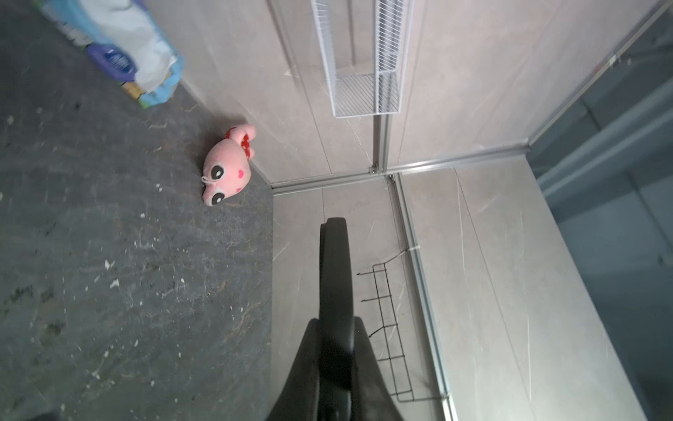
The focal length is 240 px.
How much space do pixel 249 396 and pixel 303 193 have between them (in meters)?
0.595

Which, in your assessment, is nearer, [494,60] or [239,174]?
[239,174]

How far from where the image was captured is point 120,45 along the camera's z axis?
0.886 feet

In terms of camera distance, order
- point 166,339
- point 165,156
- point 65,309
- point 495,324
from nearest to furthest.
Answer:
point 65,309
point 166,339
point 165,156
point 495,324

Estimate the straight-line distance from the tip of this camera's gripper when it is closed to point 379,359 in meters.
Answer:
0.713

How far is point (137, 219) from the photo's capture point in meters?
0.331

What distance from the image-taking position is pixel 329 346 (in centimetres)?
7.1

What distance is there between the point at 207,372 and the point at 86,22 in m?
0.505

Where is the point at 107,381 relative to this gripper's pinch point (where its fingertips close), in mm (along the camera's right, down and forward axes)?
(-261, 144, 176)

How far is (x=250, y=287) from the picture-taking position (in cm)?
62.0

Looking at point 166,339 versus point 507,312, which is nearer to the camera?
point 166,339

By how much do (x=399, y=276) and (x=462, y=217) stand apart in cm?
29.1

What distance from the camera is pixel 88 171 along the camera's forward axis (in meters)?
0.279

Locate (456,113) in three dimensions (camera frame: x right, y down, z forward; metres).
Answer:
(0.343, -0.229, 0.671)

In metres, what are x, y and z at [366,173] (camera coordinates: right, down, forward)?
(0.117, -0.095, 0.896)

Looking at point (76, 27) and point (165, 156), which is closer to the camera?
point (76, 27)

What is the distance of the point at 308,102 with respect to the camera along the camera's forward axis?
1.904 feet

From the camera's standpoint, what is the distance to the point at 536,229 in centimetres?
76.0

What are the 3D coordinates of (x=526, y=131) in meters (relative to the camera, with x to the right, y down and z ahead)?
(0.632, -0.211, 0.782)

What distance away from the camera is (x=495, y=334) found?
2.212ft

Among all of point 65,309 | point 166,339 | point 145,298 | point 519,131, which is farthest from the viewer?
point 519,131

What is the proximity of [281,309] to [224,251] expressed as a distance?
0.357m

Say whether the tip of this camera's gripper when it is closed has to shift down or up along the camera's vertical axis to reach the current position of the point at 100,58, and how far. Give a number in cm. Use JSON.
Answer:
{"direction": "up", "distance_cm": 21.4}

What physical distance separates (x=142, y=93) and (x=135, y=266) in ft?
0.752

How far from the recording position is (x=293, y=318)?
0.773 metres

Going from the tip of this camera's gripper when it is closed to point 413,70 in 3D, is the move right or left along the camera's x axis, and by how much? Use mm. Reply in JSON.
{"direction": "right", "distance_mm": 175}

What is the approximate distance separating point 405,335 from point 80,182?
76.9cm
